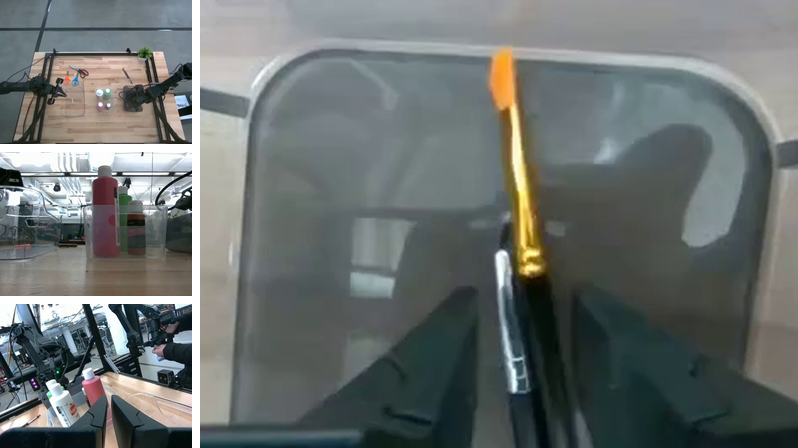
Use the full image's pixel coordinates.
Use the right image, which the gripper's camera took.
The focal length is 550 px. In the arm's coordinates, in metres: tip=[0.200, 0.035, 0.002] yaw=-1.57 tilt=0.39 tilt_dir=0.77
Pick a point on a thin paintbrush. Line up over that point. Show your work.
Thin paintbrush: at (511, 175)
Spot straight below the gripper: (548, 302)
Error right in the image ~ -0.009 m
Error up in the image ~ 0.028 m
Image right, in the arm's axes = (cos(yaw), sin(yaw)) = (cos(-1.57), sin(-1.57)) = (0.001, -1.000)
Image up, in the arm's axes = (-sin(yaw), cos(yaw)) = (1.000, 0.001)
Move = error right * image right + error up * image up = -0.009 * (0.001, -1.000) + 0.028 * (1.000, 0.001) = (0.028, 0.009) m
Target = tip + move = (0.200, 0.035) + (0.028, 0.009) = (0.228, 0.044) m
Distance to move = sqrt(0.028**2 + 0.009**2) = 0.029 m
Lined up before the move (within 0.02 m)? 0.029 >= 0.02, so no
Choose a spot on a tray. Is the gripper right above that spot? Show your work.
Tray: at (334, 259)
Spot straight below the gripper: (548, 302)
Error right in the image ~ -0.054 m
Error up in the image ~ 0.007 m
Image right, in the arm's axes = (cos(yaw), sin(yaw)) = (cos(-1.57), sin(-1.57)) = (0.001, -1.000)
Image up, in the arm's axes = (-sin(yaw), cos(yaw)) = (1.000, 0.001)
Move = error right * image right + error up * image up = -0.054 * (0.001, -1.000) + 0.007 * (1.000, 0.001) = (0.007, 0.054) m
Target = tip + move = (0.200, 0.035) + (0.007, 0.054) = (0.207, 0.089) m
Distance to move = sqrt(0.007**2 + 0.054**2) = 0.054 m
Lined up (within 0.02 m)? 0.054 >= 0.02, so no
